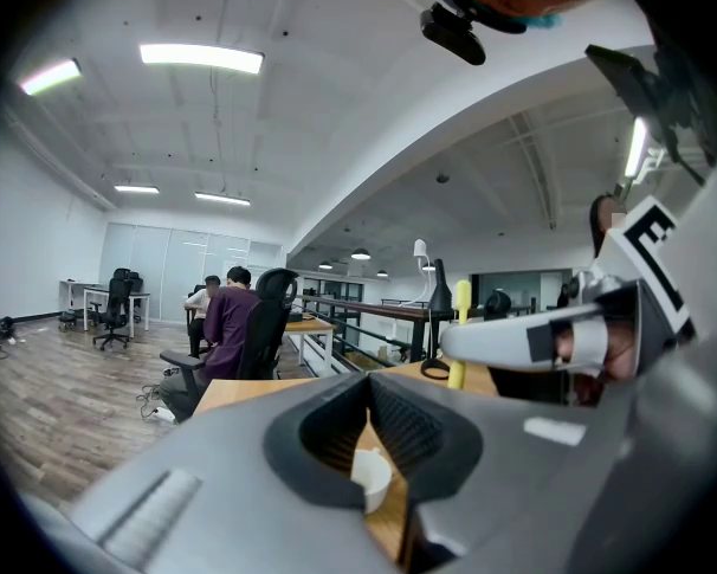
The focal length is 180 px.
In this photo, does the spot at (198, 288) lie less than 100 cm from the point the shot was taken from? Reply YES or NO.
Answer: NO.
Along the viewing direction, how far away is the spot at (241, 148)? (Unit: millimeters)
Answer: The z-distance from the camera to the spot at (241, 148) is 2334 mm.
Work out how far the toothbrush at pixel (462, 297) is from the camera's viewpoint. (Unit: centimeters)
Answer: Measured from the camera, the toothbrush at pixel (462, 297) is 13.8 cm away.
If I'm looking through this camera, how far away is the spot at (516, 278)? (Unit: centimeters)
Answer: From the viewpoint of this photo, the spot at (516, 278) is 403.2 cm away.
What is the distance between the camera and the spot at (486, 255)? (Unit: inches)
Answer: The depth of the spot at (486, 255) is 172.0 in.
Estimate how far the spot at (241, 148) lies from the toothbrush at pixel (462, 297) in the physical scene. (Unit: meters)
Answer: Between the toothbrush at pixel (462, 297) and the spot at (241, 148), the distance is 3.930 m.
